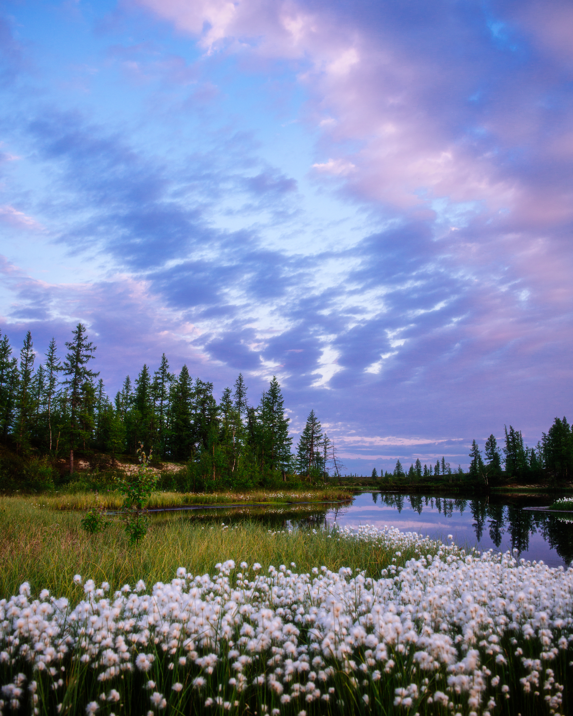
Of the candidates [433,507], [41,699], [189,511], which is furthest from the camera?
[433,507]

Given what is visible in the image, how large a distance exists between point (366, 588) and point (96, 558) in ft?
16.5

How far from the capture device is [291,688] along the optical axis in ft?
10.2

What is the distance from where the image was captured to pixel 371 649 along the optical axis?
342cm

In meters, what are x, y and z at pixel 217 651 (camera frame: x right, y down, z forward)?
(-0.60, 2.56, 3.36)

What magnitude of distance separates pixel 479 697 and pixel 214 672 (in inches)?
85.8

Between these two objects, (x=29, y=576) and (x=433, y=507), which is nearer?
(x=29, y=576)

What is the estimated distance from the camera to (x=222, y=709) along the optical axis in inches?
105

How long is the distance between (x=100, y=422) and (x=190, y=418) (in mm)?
13911

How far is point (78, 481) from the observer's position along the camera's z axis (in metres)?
37.4

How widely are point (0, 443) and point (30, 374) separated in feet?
52.6

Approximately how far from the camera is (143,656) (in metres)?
2.73

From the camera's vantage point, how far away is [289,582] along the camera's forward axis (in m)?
5.19

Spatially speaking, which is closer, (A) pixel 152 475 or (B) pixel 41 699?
(B) pixel 41 699

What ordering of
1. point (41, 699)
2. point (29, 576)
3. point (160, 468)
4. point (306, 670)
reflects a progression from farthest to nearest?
point (160, 468)
point (29, 576)
point (306, 670)
point (41, 699)

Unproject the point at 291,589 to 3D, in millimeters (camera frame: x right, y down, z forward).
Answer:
(61, 2987, 4977)

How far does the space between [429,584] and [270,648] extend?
279 centimetres

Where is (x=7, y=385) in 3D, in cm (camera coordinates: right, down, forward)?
(-4115, 404, 5688)

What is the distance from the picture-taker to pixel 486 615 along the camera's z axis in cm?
355

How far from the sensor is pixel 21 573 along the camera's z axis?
6.10m

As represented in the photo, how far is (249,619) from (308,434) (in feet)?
227

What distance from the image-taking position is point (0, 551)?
763cm

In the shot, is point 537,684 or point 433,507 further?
point 433,507
